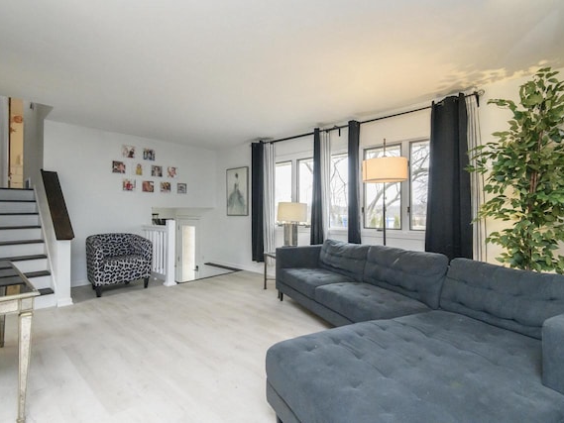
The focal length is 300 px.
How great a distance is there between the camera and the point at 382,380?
1.26 meters

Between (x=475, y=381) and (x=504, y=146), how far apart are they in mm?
2017

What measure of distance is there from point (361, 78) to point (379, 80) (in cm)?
19

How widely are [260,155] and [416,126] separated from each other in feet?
9.04

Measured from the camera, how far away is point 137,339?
111 inches

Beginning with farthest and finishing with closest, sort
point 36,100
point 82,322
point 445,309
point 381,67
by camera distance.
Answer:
point 36,100, point 82,322, point 381,67, point 445,309

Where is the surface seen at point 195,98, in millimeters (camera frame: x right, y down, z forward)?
(-1017, -1342, 3624)

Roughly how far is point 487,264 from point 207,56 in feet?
9.09

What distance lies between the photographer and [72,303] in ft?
12.7

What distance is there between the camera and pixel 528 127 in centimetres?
232

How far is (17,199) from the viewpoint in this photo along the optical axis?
16.4 feet

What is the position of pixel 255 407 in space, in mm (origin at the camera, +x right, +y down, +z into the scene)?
(-157, 1167, 1808)

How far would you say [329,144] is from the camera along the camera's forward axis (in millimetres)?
4510

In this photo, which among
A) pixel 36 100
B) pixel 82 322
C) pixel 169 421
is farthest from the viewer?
pixel 36 100

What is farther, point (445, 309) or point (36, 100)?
point (36, 100)

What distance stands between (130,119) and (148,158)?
1.31m

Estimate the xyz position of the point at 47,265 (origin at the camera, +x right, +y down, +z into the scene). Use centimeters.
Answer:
(-309, 72, 410)

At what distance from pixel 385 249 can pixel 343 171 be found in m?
1.76

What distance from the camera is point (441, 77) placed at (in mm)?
2936

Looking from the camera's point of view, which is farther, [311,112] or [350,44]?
[311,112]

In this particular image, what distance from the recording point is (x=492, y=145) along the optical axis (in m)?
2.73

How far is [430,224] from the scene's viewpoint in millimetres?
3346

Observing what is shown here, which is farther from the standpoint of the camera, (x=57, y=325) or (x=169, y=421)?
(x=57, y=325)
